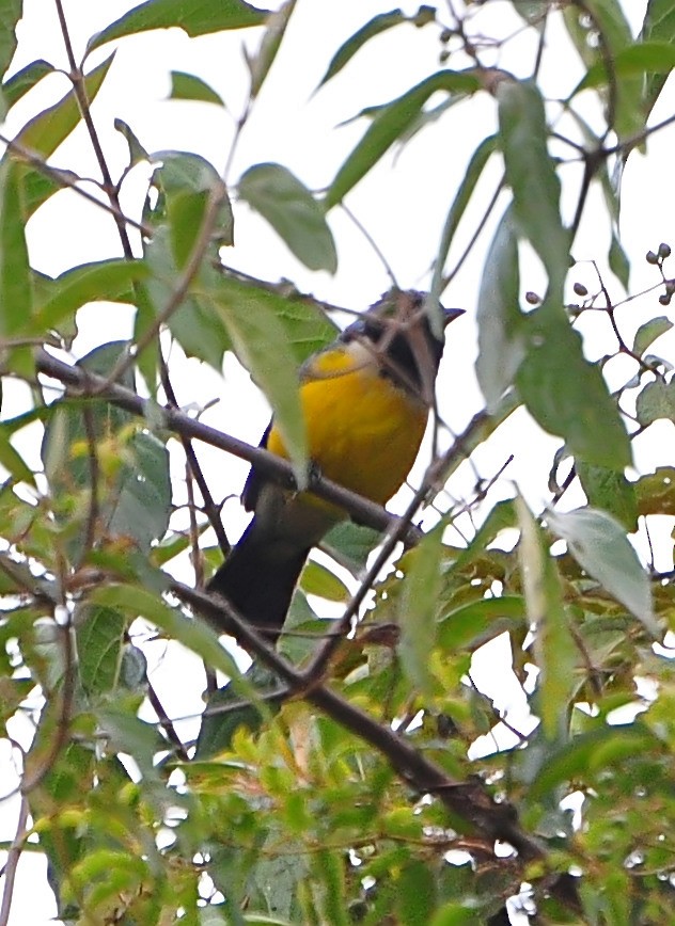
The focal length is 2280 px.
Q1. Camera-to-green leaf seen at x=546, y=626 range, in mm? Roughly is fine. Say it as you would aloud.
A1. Eight hundred ninety-one millimetres

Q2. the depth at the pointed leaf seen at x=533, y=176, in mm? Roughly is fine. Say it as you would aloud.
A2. Eight hundred eighty-one millimetres

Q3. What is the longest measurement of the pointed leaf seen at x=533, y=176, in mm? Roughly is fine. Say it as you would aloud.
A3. Eighty-five millimetres

